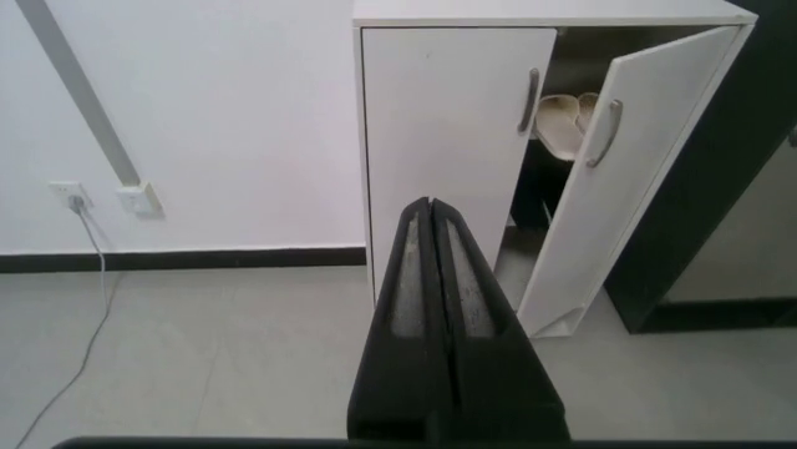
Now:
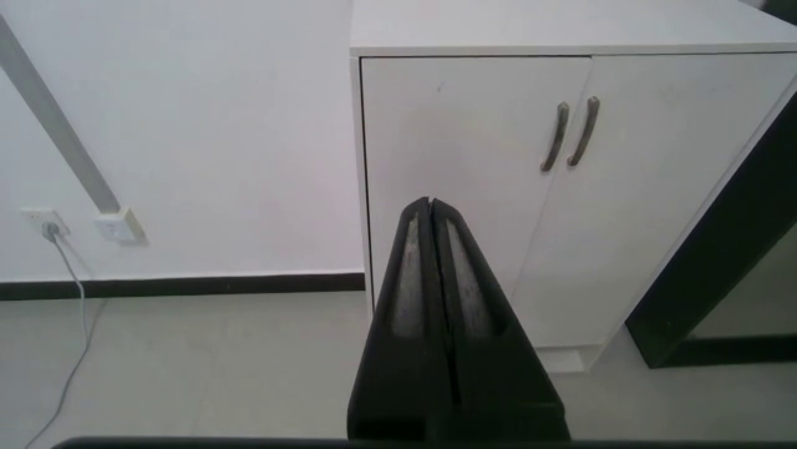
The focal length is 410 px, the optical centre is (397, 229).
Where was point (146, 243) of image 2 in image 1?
[162, 216]
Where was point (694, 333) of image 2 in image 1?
[667, 297]
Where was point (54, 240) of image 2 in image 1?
[79, 212]
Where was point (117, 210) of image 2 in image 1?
[138, 183]
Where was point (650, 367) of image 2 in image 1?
[630, 332]
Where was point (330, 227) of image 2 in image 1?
[333, 202]
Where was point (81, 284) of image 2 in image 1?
[103, 257]
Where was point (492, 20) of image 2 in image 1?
out of view
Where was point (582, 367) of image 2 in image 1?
[567, 331]
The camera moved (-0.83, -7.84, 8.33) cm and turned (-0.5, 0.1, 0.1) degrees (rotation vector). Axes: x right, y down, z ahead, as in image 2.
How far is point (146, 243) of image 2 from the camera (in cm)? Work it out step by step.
Same point in image 1: (162, 216)
Lens distortion: small
Without the rotation = (162, 216) rotated by (0.5, -0.1, -0.1) degrees = (161, 213)
Disparity in y = 213 - 243 = -30 px
Pixels from centre = 213 - 229 = -16 px
Depth = (focal length * move down - pixels from centre * move ahead) / disparity = (410 * (-7.84) - (-16) * 8.33) / (-30) = (-3214.4 - (-133.28)) / (-30) = -3081.12 / (-30) = 102.7 cm
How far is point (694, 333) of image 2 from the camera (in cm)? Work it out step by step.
Same point in image 1: (667, 297)
Lens distortion: small
Without the rotation = (667, 297) rotated by (0.5, -0.1, -0.1) degrees = (666, 293)
Disparity in y = 293 - 333 = -40 px
Pixels from centre = 293 - 229 = 64 px
Depth = (focal length * move down - pixels from centre * move ahead) / disparity = (410 * (-7.84) - 64 * 8.33) / (-40) = (-3214.4 - 533.12) / (-40) = -3747.52 / (-40) = 93.7 cm
